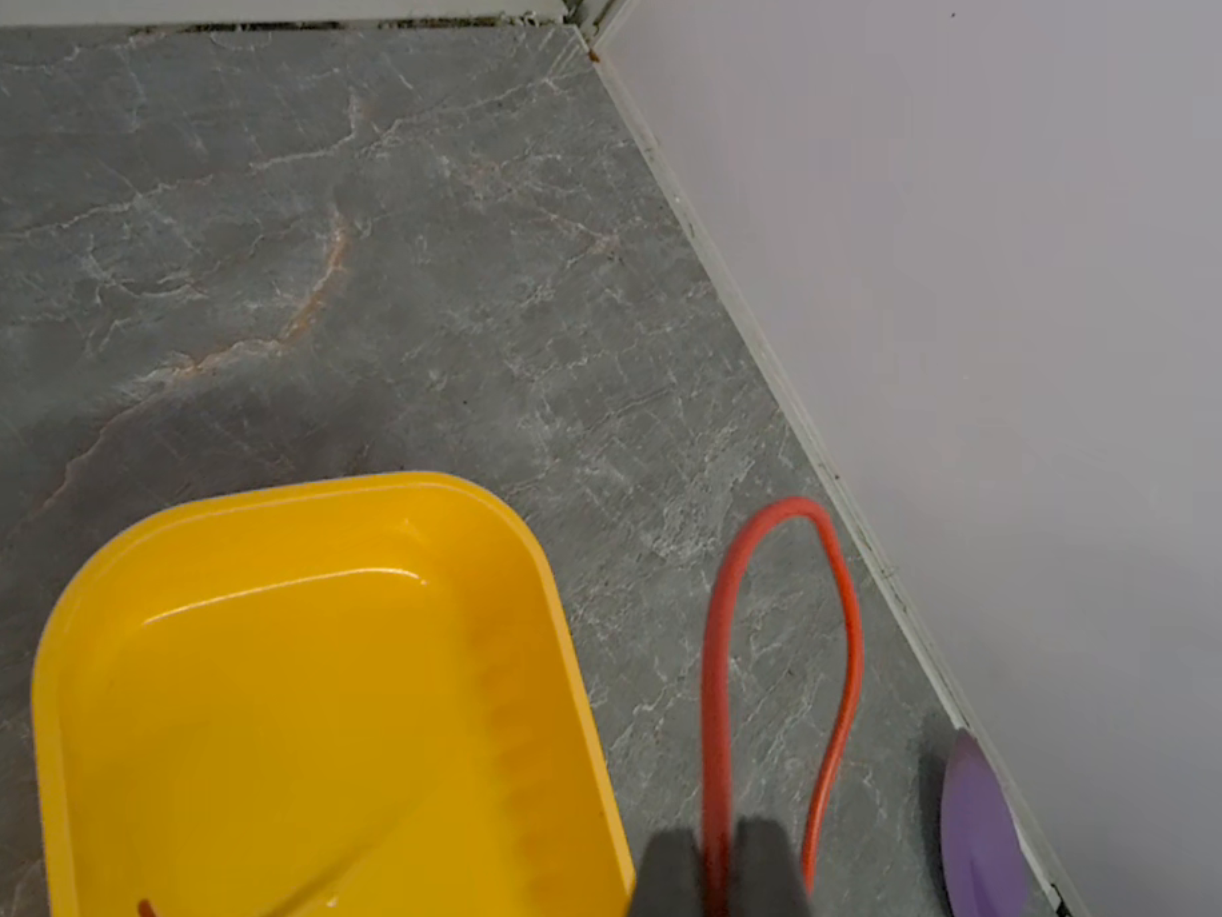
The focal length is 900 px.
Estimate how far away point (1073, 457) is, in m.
0.52
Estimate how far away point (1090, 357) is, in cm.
50.1
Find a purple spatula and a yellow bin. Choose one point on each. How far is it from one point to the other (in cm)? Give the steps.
Purple spatula: at (978, 837), depth ≈ 50.4 cm
Yellow bin: at (311, 714), depth ≈ 33.6 cm
Difference in the image plane ≈ 32.6 cm
Depth difference = 50.4 − 33.6 = 16.8 cm
Total distance = √(difference in the image plane² + depth difference²) = √(32.6² + 16.8²) = 36.7 cm
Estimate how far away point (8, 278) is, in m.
0.34
